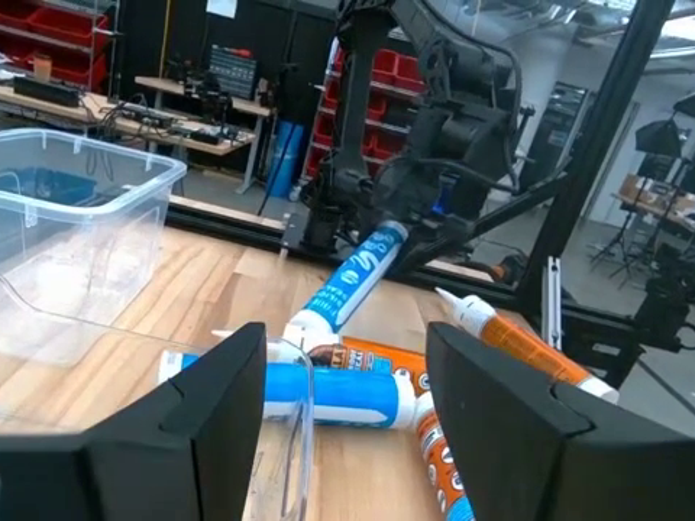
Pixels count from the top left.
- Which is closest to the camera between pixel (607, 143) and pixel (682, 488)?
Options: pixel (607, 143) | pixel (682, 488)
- pixel (682, 488)
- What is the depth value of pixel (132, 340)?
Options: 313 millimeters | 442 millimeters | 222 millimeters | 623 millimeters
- 442 millimeters
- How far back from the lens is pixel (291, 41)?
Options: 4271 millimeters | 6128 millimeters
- 4271 millimeters
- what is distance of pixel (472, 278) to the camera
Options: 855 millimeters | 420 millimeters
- 855 millimeters
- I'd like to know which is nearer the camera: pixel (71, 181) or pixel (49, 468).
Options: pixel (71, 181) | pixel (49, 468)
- pixel (49, 468)
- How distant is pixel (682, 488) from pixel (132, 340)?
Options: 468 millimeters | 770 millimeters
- 468 millimeters
